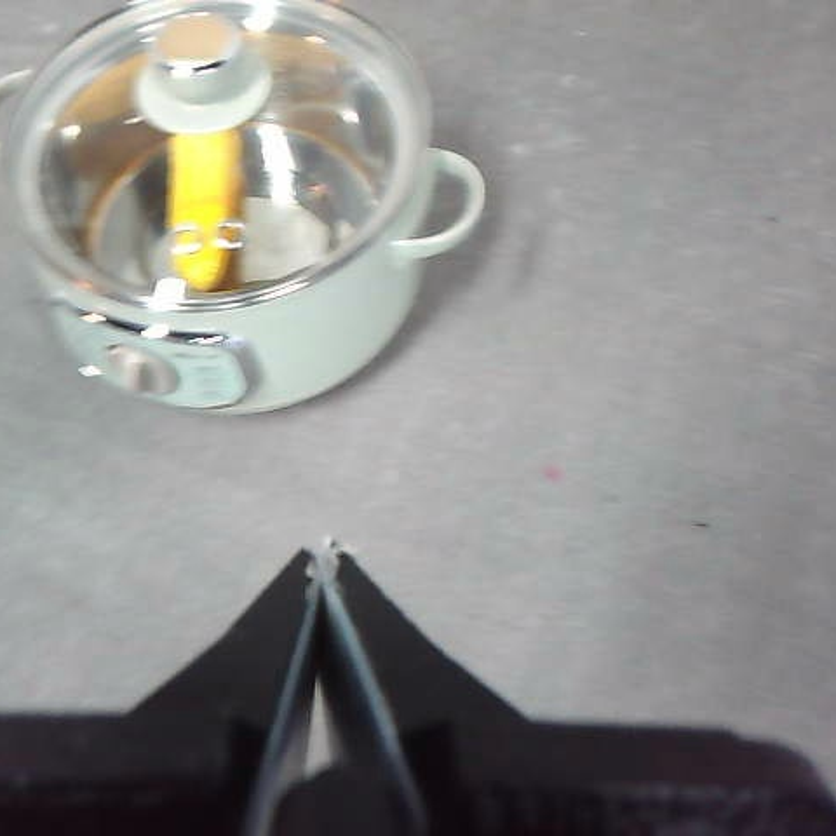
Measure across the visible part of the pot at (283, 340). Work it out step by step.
True size ≈ 23.9 cm
Edges: (51, 303), (423, 80)
Apparent size = √((423 − 51)² + (303 − 80)²) = 434 px
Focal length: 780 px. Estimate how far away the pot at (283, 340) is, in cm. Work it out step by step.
Distance from the camera = focal length × true size ÷ apparent size = 780 × 23.9 ÷ 434 = 43.0 cm
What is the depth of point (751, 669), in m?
0.43
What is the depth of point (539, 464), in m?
0.49
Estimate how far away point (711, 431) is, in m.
0.49
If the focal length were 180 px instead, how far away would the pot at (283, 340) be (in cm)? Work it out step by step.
Distance from the camera = focal length × true size ÷ apparent size = 180 × 23.9 ÷ 434 = 9.9 cm
